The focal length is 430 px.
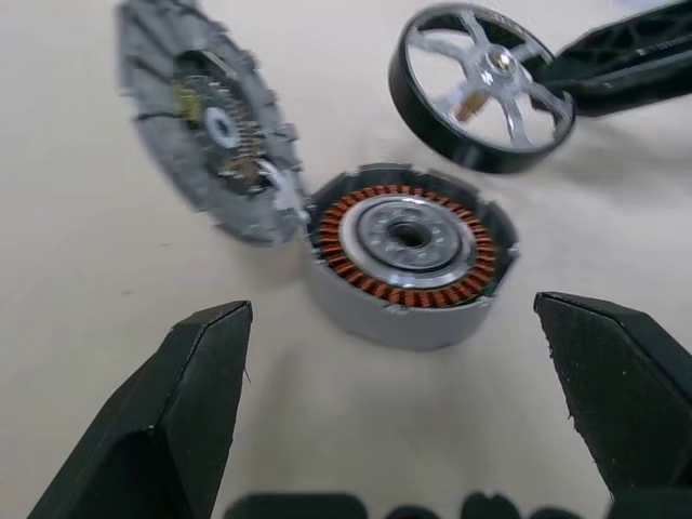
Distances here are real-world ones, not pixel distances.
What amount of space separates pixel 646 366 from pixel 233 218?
10.5cm

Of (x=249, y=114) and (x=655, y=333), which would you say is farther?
(x=249, y=114)

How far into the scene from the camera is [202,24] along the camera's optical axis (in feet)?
0.490

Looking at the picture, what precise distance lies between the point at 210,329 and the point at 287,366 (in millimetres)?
78

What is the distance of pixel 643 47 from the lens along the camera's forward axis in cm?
16.6

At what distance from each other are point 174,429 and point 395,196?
0.485 feet

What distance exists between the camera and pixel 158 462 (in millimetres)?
59

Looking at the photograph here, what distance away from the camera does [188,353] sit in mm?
70

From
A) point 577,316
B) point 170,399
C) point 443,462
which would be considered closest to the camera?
point 170,399

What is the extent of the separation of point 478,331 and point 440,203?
0.191ft

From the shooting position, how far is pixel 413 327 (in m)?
0.150

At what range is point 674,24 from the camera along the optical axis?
167 mm

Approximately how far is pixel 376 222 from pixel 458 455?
0.302 ft

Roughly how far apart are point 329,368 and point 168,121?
0.095 m

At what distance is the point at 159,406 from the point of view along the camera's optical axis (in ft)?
0.197

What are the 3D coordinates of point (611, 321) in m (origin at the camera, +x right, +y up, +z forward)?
(0.048, -0.011, 0.076)

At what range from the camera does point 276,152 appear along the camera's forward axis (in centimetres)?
16.6

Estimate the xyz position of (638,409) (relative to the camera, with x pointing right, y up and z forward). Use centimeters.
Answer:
(4.7, -2.4, 6.8)

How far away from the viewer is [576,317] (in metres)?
0.087

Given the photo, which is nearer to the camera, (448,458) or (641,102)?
(448,458)

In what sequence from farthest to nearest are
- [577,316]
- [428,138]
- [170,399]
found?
[428,138] → [577,316] → [170,399]

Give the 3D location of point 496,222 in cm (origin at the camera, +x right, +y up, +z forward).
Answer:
(6.4, 1.7, 18.2)

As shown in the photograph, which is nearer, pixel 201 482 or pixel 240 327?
pixel 201 482
